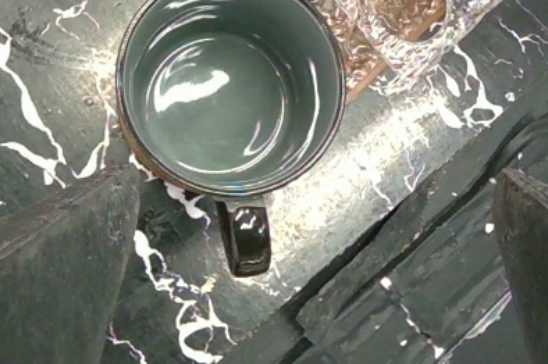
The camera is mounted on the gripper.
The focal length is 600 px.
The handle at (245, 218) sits 0.240 m from the camera.
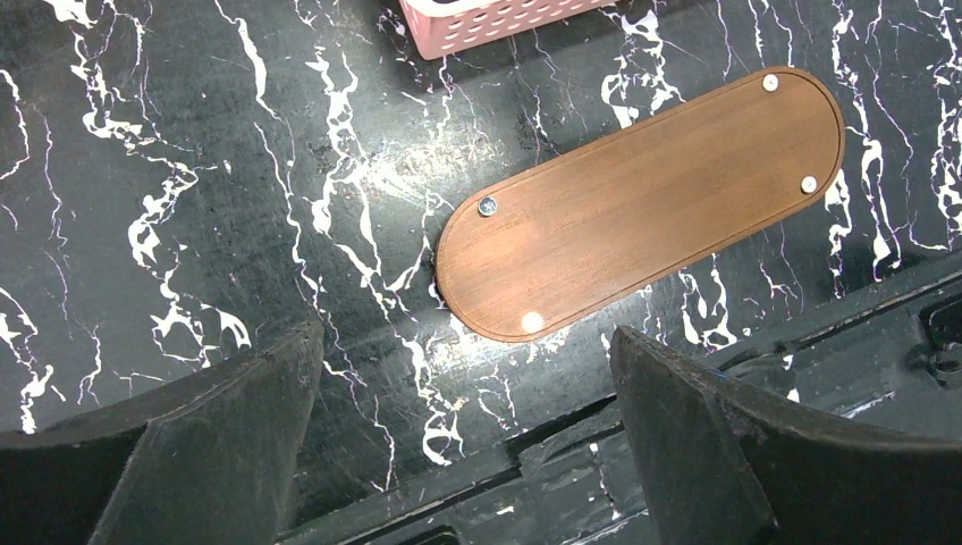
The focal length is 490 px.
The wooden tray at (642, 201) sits 0.321 m from the camera.
